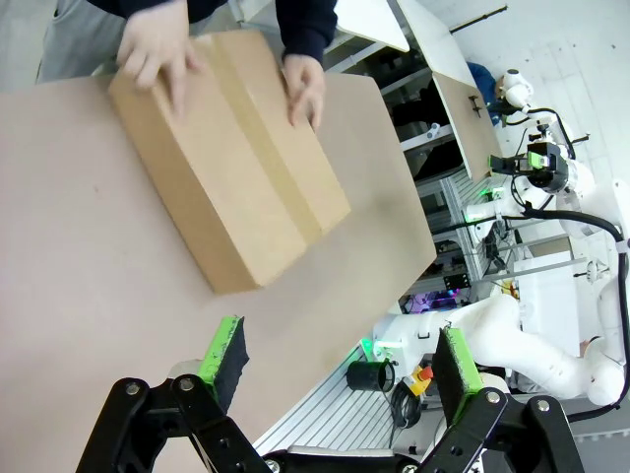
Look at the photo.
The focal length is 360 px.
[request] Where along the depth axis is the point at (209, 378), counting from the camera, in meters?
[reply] 0.104 meters
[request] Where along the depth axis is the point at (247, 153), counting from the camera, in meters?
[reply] 0.470 meters
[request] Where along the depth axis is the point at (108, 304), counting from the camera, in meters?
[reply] 0.388 meters
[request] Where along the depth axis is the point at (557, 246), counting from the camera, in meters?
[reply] 2.100 meters
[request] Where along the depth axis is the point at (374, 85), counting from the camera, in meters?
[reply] 1.016 meters
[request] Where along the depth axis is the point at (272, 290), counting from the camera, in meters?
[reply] 0.586 meters
